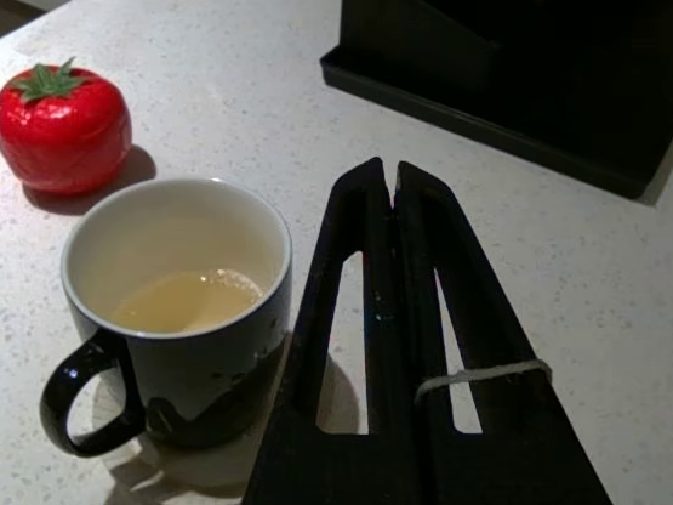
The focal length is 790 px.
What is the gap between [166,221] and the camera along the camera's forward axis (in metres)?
0.341

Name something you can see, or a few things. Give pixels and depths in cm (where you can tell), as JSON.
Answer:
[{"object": "water", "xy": [184, 299]}, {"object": "black box", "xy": [418, 13], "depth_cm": 51.3}]

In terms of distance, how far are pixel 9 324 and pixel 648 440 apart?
319mm

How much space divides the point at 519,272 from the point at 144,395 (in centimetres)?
22.6

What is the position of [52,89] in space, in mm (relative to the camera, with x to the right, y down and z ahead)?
(-162, -93, 446)

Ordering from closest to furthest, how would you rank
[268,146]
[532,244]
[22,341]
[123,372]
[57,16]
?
[123,372] → [22,341] → [532,244] → [268,146] → [57,16]

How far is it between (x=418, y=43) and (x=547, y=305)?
20.3cm

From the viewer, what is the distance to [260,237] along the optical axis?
1.101 ft

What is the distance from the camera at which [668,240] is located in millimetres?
471

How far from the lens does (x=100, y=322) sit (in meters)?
0.285

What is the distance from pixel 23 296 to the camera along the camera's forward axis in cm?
41.7

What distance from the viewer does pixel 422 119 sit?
54.6 centimetres

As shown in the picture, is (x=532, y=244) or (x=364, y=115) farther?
(x=364, y=115)

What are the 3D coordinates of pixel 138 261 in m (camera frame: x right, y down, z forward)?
(-0.084, 0.004, 0.336)

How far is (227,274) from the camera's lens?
13.70 inches

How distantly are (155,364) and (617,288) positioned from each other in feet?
0.877

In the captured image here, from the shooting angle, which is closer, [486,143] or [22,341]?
[22,341]

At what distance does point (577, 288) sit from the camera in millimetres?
439
